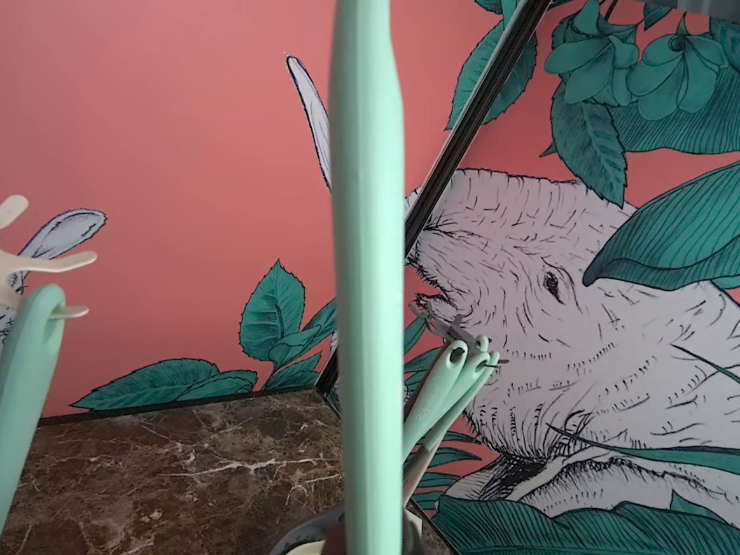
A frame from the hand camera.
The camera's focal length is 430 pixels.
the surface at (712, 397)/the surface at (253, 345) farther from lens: surface at (253, 345)
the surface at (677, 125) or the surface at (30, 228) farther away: surface at (677, 125)
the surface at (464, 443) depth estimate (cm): 86.2
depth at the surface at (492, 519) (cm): 81.3
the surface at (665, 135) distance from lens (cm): 72.0
